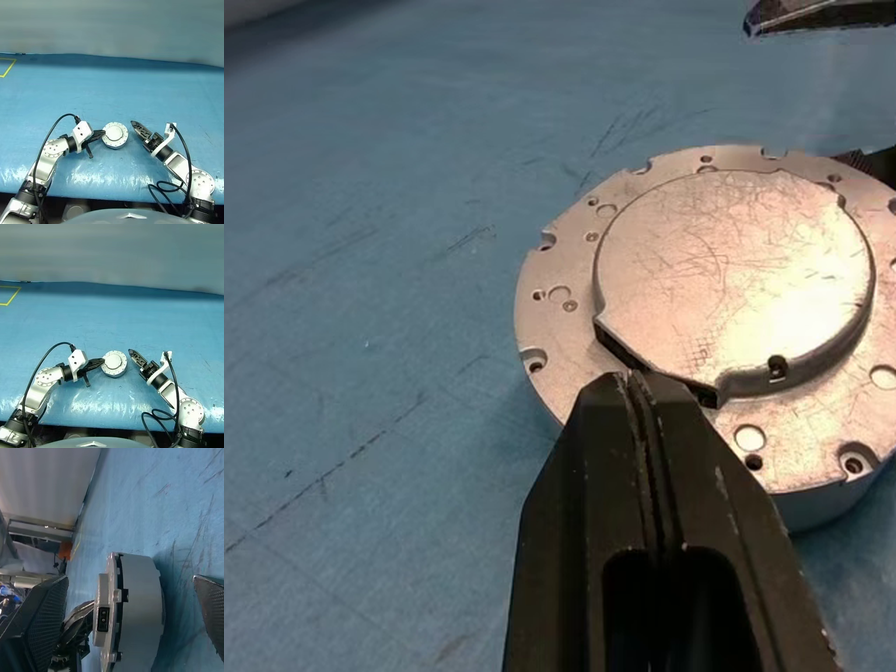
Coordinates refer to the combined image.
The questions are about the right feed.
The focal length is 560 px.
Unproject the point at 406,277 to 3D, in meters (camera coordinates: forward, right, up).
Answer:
(0.192, -0.052, 0.020)

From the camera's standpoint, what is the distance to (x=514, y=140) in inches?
10.19

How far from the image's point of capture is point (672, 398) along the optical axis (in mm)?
89

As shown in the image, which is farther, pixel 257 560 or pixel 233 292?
pixel 233 292

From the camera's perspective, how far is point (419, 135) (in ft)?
0.899

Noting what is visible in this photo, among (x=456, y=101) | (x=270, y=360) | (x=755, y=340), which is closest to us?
(x=755, y=340)

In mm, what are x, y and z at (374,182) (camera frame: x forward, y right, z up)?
(244, -81, 67)

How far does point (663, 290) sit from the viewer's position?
116mm

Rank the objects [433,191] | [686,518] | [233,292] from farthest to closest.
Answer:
1. [433,191]
2. [233,292]
3. [686,518]

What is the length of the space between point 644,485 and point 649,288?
5.7 cm

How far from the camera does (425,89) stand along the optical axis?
0.318 m

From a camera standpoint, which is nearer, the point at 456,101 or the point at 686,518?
the point at 686,518

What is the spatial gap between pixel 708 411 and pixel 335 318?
0.128 meters

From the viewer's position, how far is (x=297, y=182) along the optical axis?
0.251 meters

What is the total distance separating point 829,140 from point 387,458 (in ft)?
0.707

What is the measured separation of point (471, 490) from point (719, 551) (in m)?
0.083

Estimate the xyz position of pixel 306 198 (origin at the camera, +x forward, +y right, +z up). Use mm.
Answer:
(240, -109, 59)

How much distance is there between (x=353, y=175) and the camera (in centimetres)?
25.1

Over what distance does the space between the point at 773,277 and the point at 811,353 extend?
1.9 cm

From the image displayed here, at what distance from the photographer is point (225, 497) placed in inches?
5.40

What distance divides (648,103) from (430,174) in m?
0.116

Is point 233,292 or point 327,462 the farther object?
point 233,292

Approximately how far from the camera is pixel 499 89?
307 millimetres
